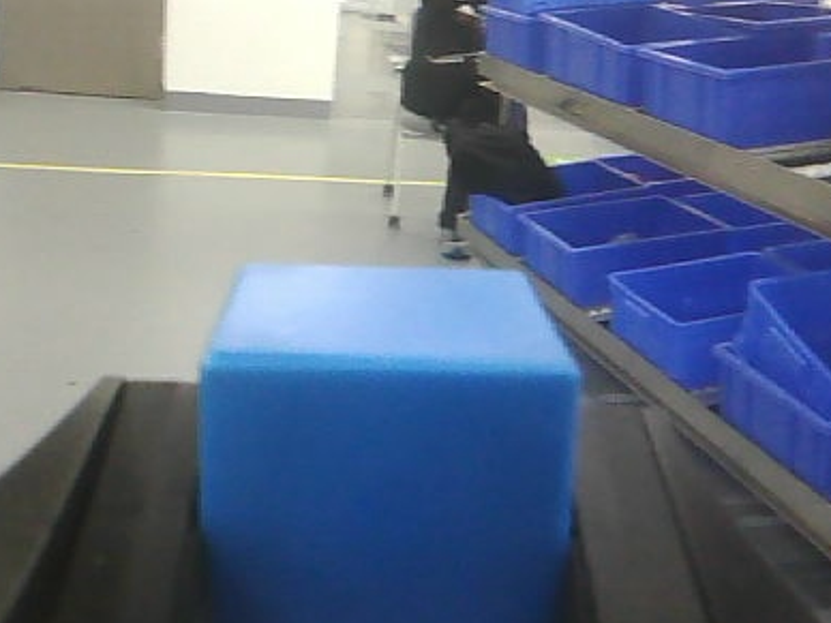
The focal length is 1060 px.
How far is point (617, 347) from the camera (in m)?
2.461
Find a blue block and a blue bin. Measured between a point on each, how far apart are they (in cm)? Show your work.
Blue block: pixel (390, 409), depth ≈ 8.9 cm
Blue bin: pixel (776, 88), depth ≈ 208.6 cm
Difference across the image ≈ 85.0 cm
Depth difference = 208.6 − 8.9 = 199.7 cm
Distance = √(difference across the image² + depth difference²) = √(85.0² + 199.7²) = 217.0 cm
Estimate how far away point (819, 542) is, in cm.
187.0
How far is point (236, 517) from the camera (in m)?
0.093
